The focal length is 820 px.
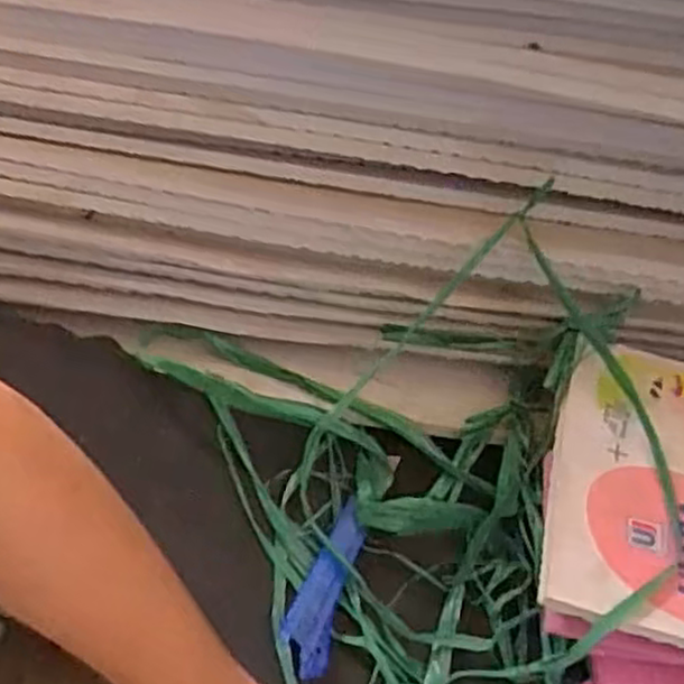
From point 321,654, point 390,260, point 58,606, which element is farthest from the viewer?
point 390,260

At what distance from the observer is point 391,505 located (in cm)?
52.3

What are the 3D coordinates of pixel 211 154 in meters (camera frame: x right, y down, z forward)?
(-0.099, -0.143, 0.622)

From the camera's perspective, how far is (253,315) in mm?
601

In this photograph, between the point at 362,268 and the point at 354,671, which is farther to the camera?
the point at 362,268

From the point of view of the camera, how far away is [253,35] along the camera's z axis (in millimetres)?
577

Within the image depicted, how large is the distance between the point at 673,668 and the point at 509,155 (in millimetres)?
349

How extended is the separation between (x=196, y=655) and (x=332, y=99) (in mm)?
390

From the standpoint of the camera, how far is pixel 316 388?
0.580 m

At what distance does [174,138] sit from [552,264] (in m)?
0.295

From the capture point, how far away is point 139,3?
1.959 ft

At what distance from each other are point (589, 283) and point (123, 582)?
38.0cm

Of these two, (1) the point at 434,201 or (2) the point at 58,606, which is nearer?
(2) the point at 58,606

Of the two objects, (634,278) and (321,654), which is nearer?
(321,654)

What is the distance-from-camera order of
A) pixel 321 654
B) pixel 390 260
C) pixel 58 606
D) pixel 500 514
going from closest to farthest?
pixel 58 606 → pixel 321 654 → pixel 500 514 → pixel 390 260

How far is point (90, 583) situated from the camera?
12.30 inches

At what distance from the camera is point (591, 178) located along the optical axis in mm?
581

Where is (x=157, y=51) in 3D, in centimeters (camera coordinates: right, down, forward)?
(-13.5, -21.2, 59.7)

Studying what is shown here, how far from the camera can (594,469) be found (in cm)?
50.8

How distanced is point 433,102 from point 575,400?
0.228 metres

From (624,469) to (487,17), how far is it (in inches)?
12.79

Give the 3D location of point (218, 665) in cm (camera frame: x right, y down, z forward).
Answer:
(-5.6, 14.7, 37.3)

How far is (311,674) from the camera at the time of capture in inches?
18.82
